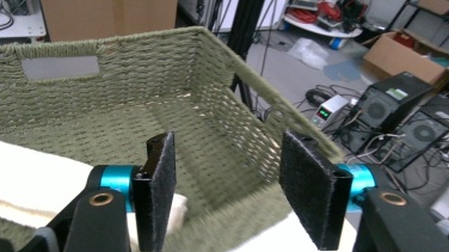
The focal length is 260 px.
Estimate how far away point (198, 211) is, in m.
0.293
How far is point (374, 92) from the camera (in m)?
1.246
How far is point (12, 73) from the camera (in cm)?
28.0
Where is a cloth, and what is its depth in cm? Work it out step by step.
Pixel: (16, 182)
Endpoints: (2, 217), (20, 147)
Apparent span = √((20 − 2)² + (217 − 147)²) = 72 px
Actual span ≈ 7.4 cm
Distance from the camera = focal length × actual span / apparent span = 260 × 7.4 / 72 = 26.7 cm
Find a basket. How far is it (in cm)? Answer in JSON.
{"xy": [86, 118], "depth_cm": 36.1}
